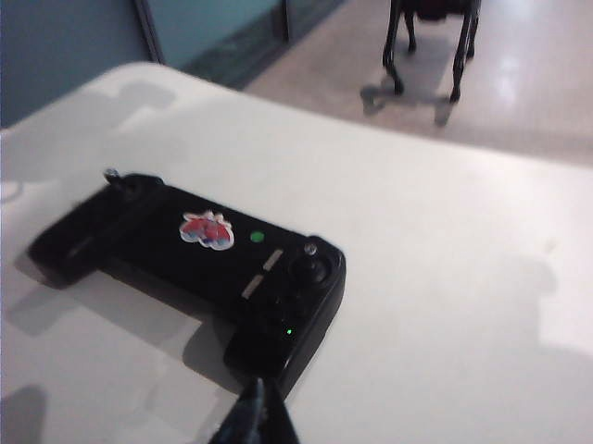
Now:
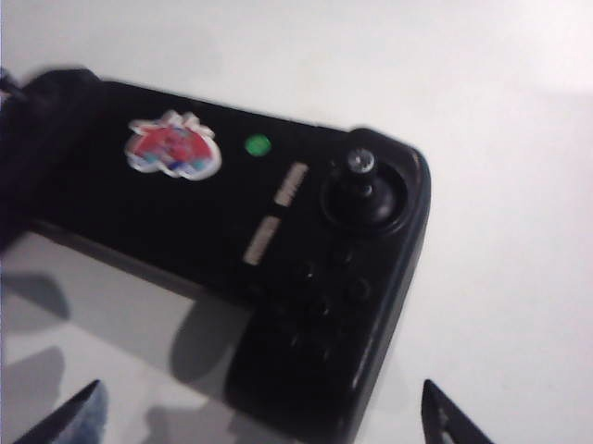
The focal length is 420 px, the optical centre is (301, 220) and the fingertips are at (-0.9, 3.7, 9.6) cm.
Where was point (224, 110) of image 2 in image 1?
[240, 214]
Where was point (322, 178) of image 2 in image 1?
[290, 257]
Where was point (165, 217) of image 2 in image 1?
[197, 268]
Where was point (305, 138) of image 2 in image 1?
[283, 236]
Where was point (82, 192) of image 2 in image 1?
[150, 247]
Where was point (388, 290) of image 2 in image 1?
[315, 314]
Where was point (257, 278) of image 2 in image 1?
[247, 304]
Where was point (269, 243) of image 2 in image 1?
[256, 288]
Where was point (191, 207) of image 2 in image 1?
[213, 264]
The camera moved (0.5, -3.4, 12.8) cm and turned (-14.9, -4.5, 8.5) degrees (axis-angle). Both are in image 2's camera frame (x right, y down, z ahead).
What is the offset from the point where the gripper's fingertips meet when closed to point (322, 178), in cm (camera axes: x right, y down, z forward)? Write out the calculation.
Match in image 1: (290, 257)
Lens distortion: small
With the camera's turn undone = (290, 257) rotated by (14.9, 4.5, -8.5) degrees = (321, 146)
Shift in y = 146 - 178 = -32 px
Pixels from centre = 146 - 220 = -74 px
Depth = (focal length * move down - pixels from centre * move ahead) / shift = (420 * (-3.4) - (-74) * 12.8) / (-32) = (-1428 - (-947.2)) / (-32) = -480.8 / (-32) = 15.0 cm
Right of the camera = (x - centre x) * depth / focal length = (322 - 301) * 15.0 / 420 = 0.8 cm
Down from the camera = (y - centre y) * depth / focal length = (178 - 220) * 15.0 / 420 = -1.5 cm
From the fingertips = (right, down, depth) - fingertips = (0.8, -1.5, 15.0) - (-0.9, 3.7, 9.6) = (1.7, -5.2, 5.4) cm
Between the fingers? no
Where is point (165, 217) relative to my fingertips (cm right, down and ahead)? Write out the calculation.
Match in image 1: (197, 268)
Lens distortion: small
With the camera's turn undone = (197, 268) rotated by (14.9, 4.5, -8.5) degrees = (231, 171)
Shift in x = 231 - 165 = 66 px
Pixels from centre = 231 - 301 = -70 px
Depth = (focal length * move right - pixels from centre * move ahead) / shift = (420 * 0.5 - (-70) * 12.8) / 66 = (210 - (-896)) / 66 = 1106 / 66 = 16.8 cm
Right of the camera = (x - centre x) * depth / focal length = (165 - 301) * 16.8 / 420 = -5.4 cm
Down from the camera = (y - centre y) * depth / focal length = (217 - 220) * 16.8 / 420 = -0.1 cm
From the fingertips = (right, down, depth) - fingertips = (-5.4, -0.1, 16.8) - (-0.9, 3.7, 9.6) = (-4.5, -3.8, 7.2) cm
Between the fingers? no
